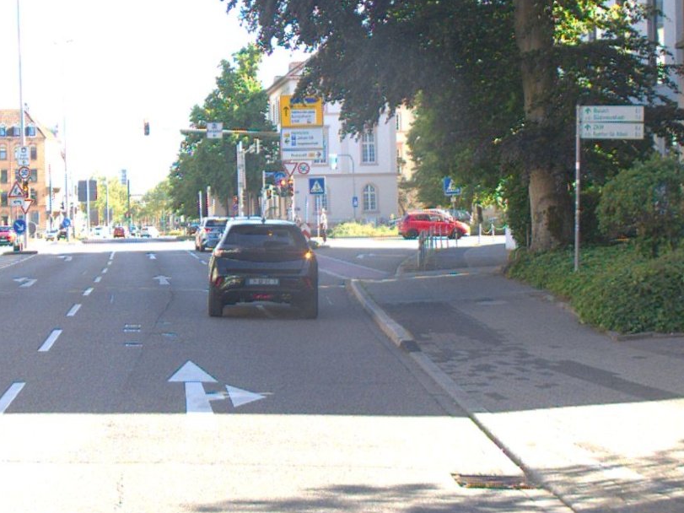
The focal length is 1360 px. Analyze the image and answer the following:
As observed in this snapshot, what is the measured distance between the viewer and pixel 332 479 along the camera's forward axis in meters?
8.44

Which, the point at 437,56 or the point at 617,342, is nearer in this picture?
the point at 617,342

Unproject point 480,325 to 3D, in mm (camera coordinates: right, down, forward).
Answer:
(1824, 867, 18617)

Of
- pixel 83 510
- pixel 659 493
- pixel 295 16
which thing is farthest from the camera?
pixel 295 16

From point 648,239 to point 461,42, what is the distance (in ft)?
38.6

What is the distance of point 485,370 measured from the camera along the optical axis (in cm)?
1416

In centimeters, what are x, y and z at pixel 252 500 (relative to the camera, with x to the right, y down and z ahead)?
(-51, 132, 774)

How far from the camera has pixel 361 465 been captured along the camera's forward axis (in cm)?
898

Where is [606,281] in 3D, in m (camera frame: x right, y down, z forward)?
(3.41, 0.31, 18.33)

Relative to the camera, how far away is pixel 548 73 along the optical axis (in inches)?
1195

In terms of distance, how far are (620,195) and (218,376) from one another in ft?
27.2

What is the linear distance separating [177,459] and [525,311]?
1192cm

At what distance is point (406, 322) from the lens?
18978 mm

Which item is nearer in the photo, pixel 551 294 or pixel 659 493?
pixel 659 493

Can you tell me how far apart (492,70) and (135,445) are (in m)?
22.3

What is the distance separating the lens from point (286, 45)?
1244 inches

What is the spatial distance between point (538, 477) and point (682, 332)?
884 cm

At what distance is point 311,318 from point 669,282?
5929 millimetres

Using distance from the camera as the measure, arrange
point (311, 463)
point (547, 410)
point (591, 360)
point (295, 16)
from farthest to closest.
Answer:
point (295, 16) > point (591, 360) > point (547, 410) > point (311, 463)

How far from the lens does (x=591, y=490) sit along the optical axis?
825cm

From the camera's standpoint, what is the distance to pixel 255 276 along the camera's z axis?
21053mm

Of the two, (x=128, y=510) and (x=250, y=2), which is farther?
(x=250, y=2)

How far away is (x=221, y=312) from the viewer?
2125cm
